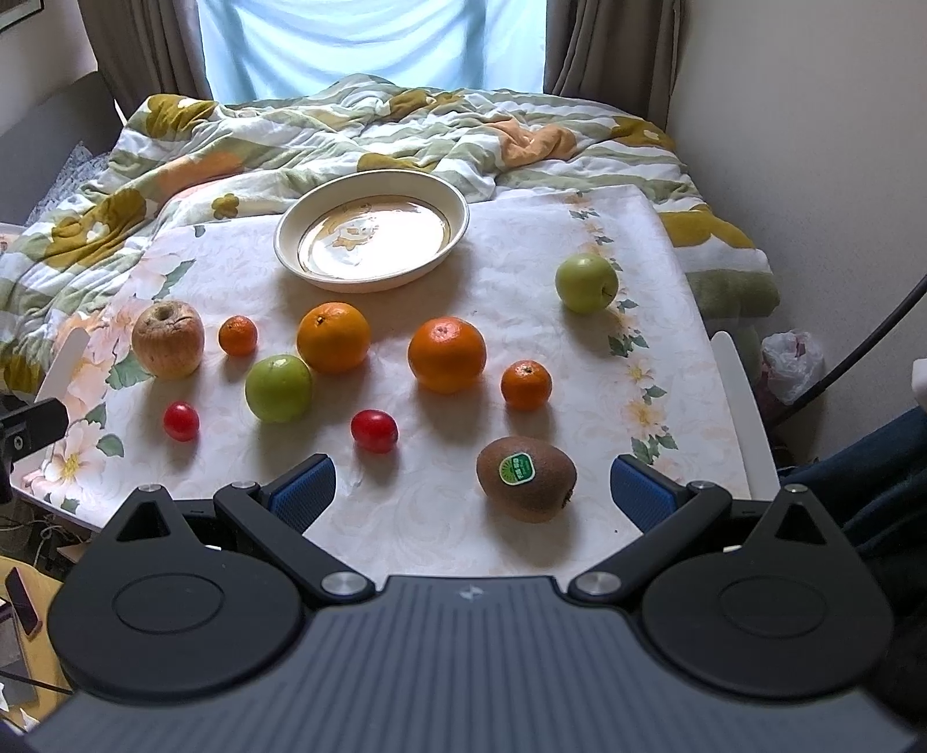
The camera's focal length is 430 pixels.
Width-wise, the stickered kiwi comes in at 2.5 inches.
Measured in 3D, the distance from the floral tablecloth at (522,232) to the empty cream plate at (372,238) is 6.2 inches.
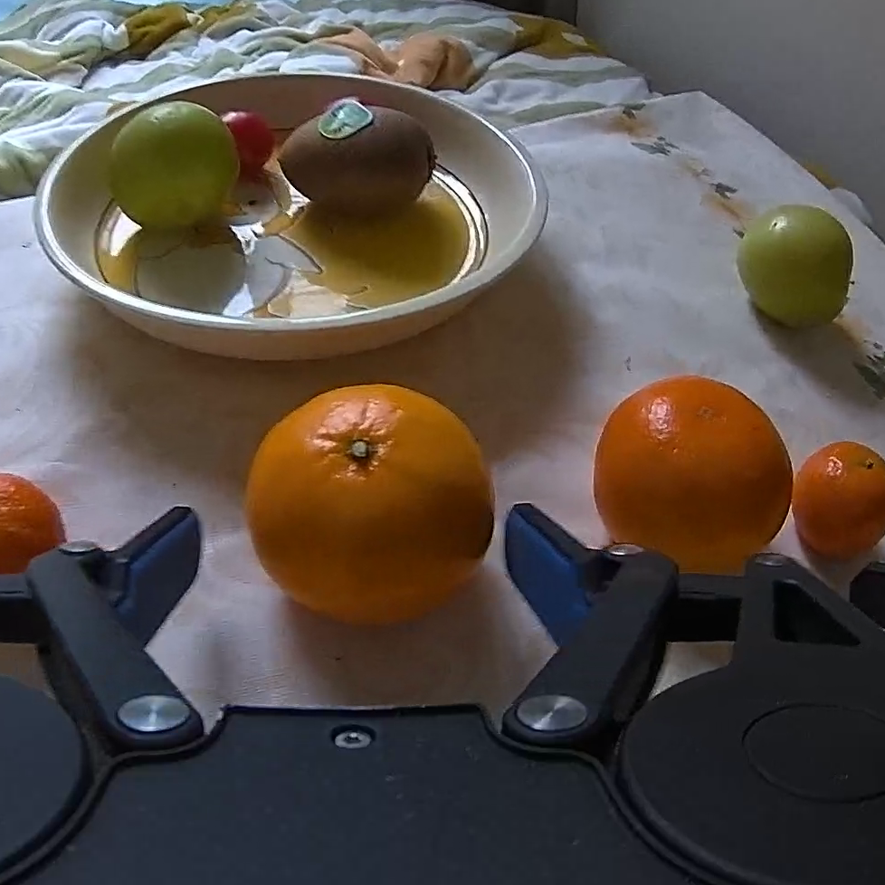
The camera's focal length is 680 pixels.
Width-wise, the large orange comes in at 2.2 inches.
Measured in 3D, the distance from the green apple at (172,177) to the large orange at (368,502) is 6.2 inches.
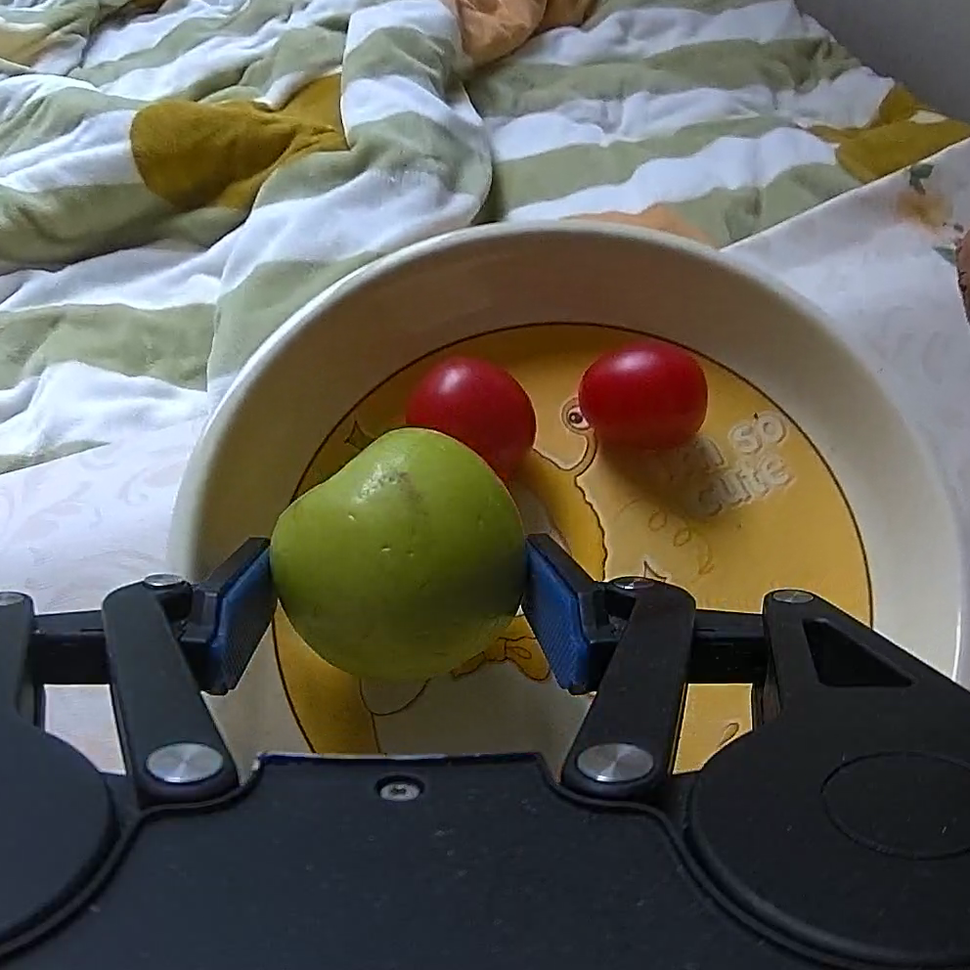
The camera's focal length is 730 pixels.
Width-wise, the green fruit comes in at 1.9 inches.
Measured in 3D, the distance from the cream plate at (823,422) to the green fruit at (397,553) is 5.5 inches.
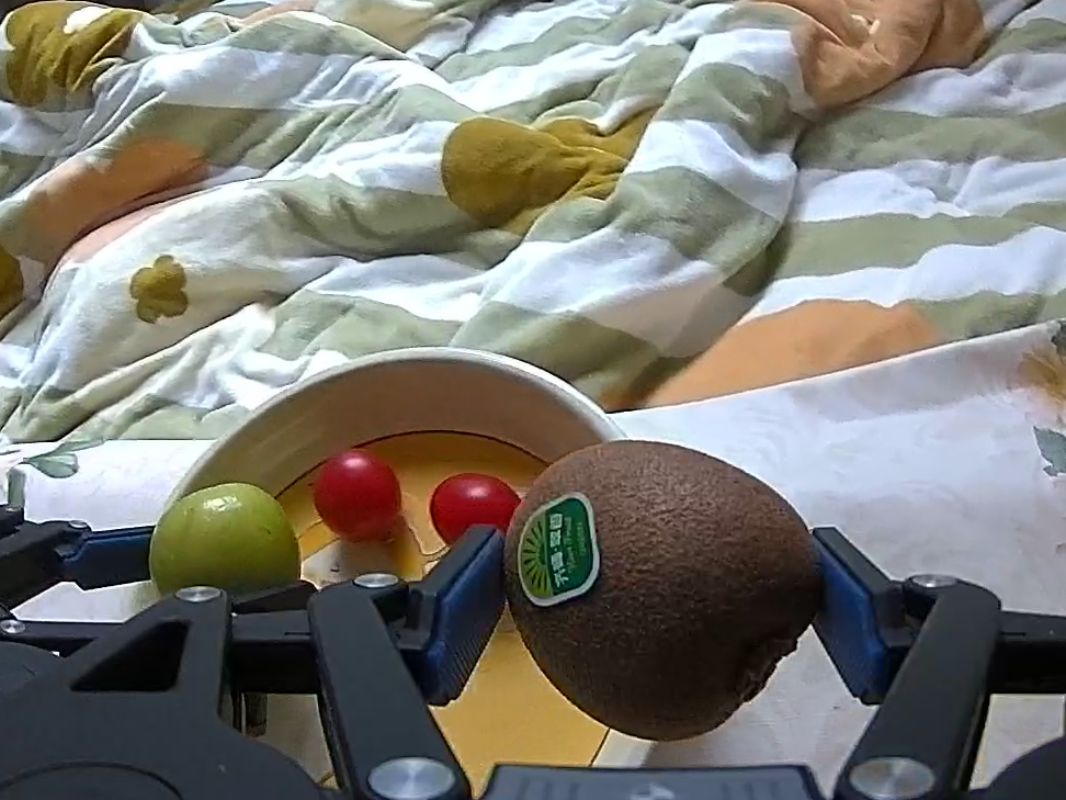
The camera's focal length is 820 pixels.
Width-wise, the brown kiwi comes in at 1.9 inches.
